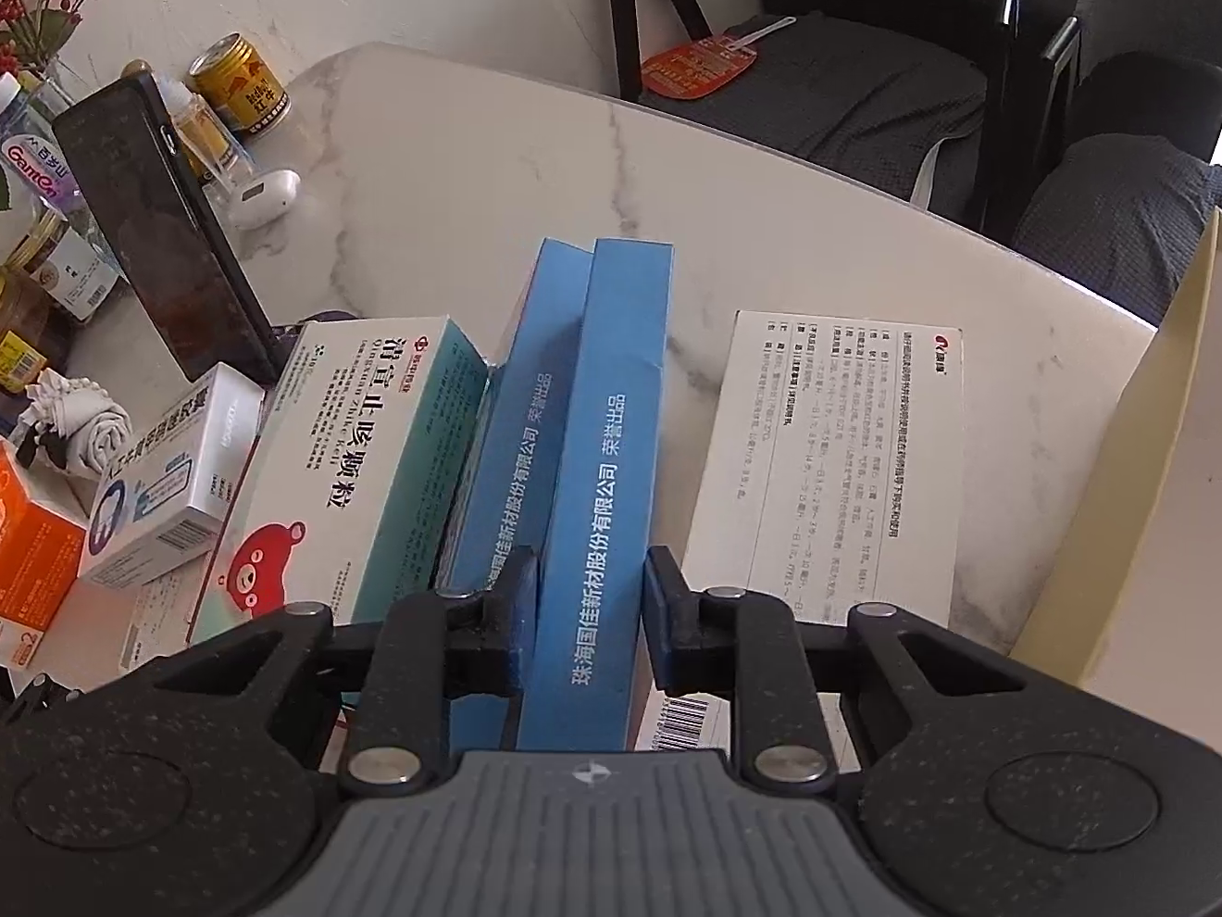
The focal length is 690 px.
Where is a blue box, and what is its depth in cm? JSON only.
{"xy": [575, 701], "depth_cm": 12.0}
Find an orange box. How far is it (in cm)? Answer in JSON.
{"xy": [19, 555], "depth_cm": 31.5}
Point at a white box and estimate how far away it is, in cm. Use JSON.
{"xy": [164, 496], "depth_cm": 26.4}
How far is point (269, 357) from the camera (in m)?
0.304
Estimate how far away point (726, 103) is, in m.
0.839
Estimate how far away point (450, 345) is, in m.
0.246
